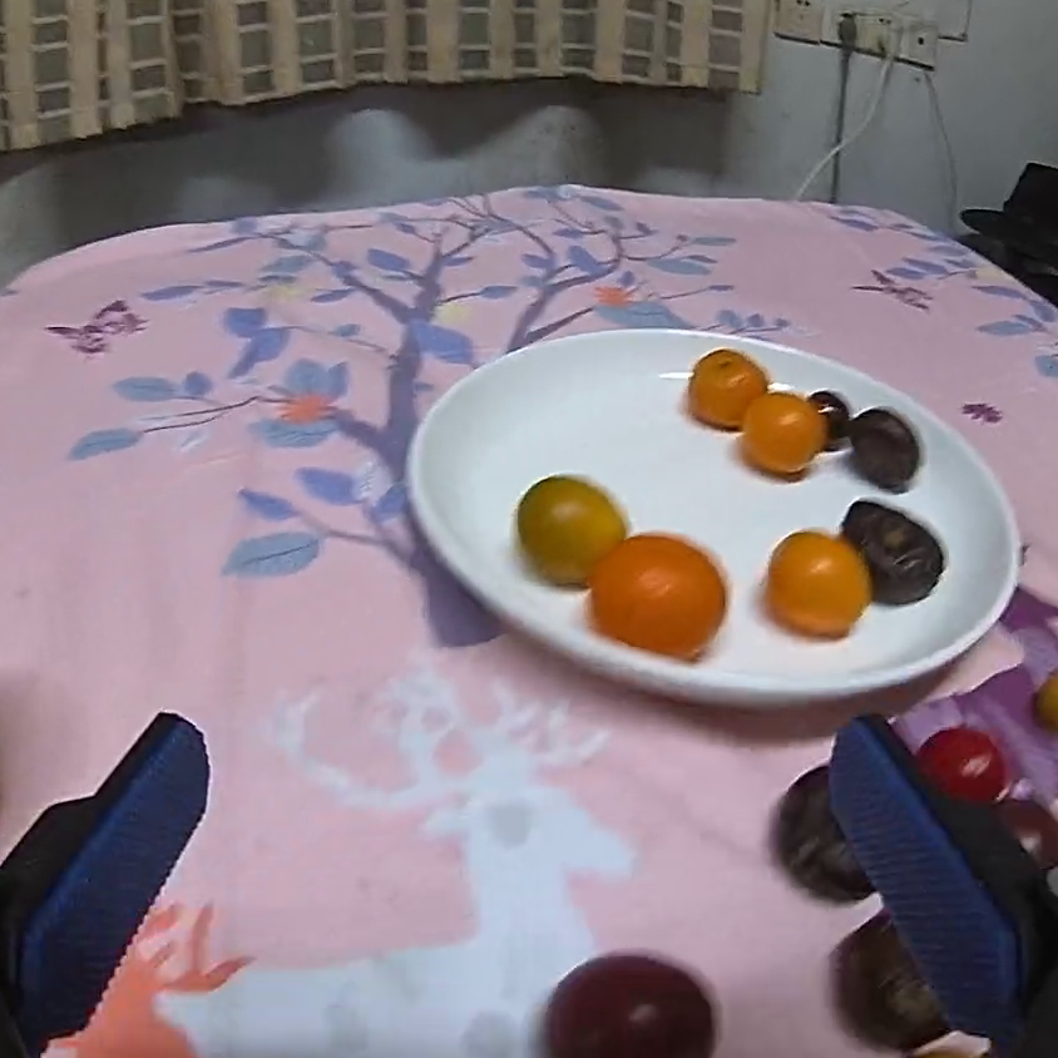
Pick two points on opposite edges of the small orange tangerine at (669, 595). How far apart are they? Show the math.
Physical size ≈ 4.5 cm
Opposite edges: (589, 574), (725, 611)
Apparent size = √((725 − 589)² + (611 − 574)²) = 141 px
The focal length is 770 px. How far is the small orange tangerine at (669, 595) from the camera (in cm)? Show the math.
Depth = focal length × physical size ÷ apparent size = 770 × 4.5 ÷ 141 = 24.6 cm
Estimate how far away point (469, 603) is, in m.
0.287
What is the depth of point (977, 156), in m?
1.147
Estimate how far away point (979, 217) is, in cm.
112.6
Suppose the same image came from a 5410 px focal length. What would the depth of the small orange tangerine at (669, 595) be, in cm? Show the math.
Depth = focal length × physical size ÷ apparent size = 5410 × 4.5 ÷ 141 = 172.7 cm
